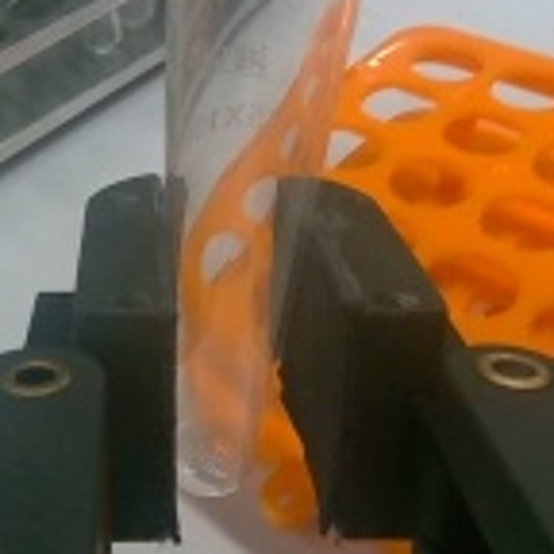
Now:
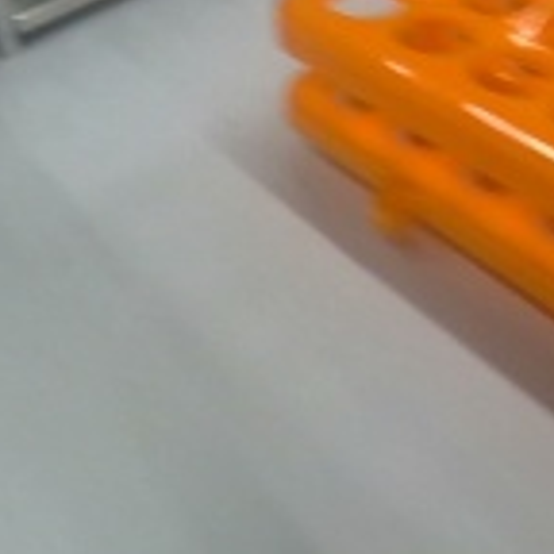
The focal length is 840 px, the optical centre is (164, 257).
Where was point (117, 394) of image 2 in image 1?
out of view
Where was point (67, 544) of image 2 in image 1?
out of view
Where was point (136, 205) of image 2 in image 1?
out of view
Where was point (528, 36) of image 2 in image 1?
hidden
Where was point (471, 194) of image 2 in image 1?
hidden
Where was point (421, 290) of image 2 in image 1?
out of view
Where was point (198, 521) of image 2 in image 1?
out of view
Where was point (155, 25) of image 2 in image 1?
out of view
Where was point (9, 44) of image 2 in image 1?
out of view
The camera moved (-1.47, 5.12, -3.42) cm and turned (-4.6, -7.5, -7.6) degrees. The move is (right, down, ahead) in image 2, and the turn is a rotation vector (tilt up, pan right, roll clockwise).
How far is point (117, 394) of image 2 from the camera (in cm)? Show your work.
Match in image 1: out of view, so can't triangulate
Depth ≈ 19.6 cm
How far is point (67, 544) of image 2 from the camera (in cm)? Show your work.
Match in image 1: out of view, so can't triangulate
Depth ≈ 17.2 cm
